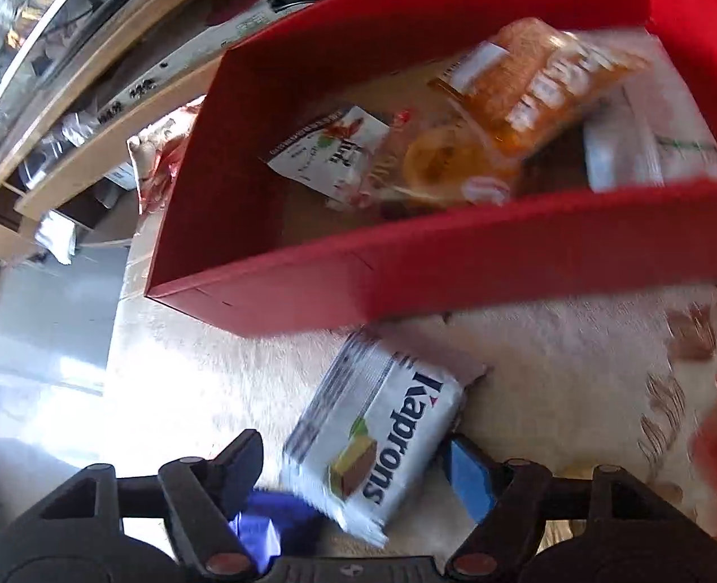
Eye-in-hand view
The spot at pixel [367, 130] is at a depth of 0.219 meters.
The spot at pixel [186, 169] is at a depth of 0.199 meters.
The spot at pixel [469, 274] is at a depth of 0.135 meters.
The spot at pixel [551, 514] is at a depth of 0.076 meters.
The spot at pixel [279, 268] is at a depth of 0.138 meters.
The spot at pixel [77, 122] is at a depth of 0.399 meters.
